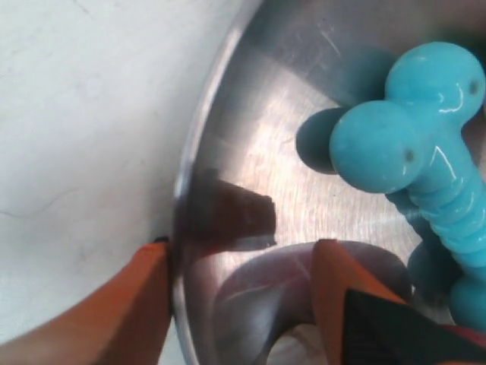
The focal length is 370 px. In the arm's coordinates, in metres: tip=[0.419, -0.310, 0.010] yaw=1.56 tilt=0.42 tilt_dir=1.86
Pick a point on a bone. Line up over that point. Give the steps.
Bone: at (410, 137)
Spot straight below the gripper: (235, 252)
Error right in the image: about 0.048 m
Error up in the image: about 0.042 m
Image right, in the arm's axes = (cos(yaw), sin(yaw)) = (cos(1.56), sin(1.56)) = (0.011, 1.000)
Image up, in the arm's axes = (-sin(yaw), cos(yaw)) = (-1.000, 0.011)
Move = error right * image right + error up * image up = 0.048 * (0.011, 1.000) + 0.042 * (-1.000, 0.011) = (-0.041, 0.048) m
Target = tip + move = (0.419, -0.310) + (-0.041, 0.048) = (0.378, -0.262) m
Distance to move = sqrt((-0.041)^2 + 0.048^2) = 0.063 m
Lined up to begin with (within 0.02 m)? 0.063 >= 0.02, so no
